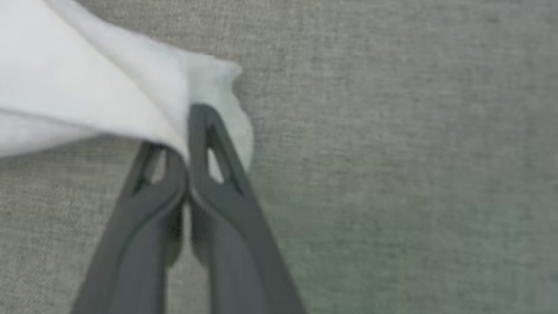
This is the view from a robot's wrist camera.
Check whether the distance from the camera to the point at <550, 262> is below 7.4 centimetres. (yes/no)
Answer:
No.
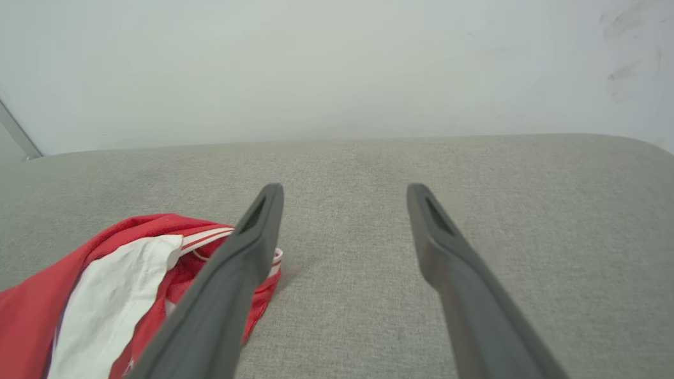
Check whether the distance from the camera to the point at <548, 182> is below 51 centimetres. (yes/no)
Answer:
Yes.
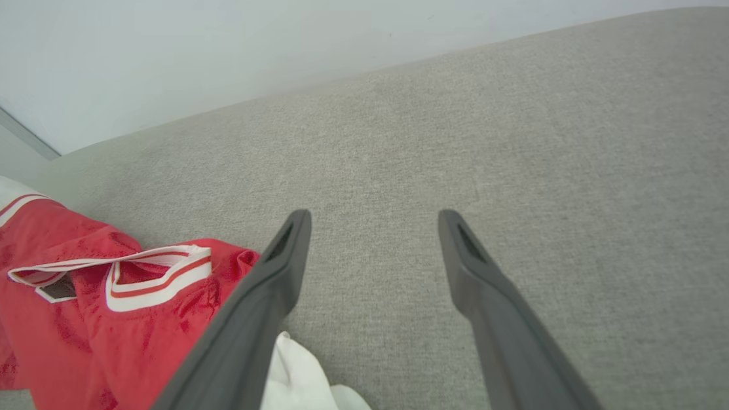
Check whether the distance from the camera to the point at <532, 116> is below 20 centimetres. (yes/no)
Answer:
No.
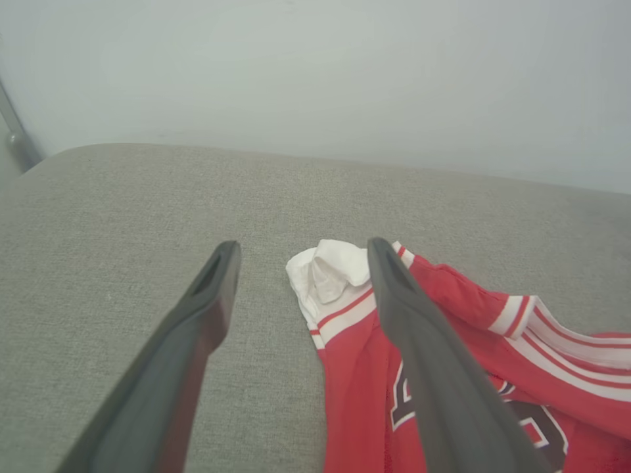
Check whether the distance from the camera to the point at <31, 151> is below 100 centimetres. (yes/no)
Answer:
Yes.
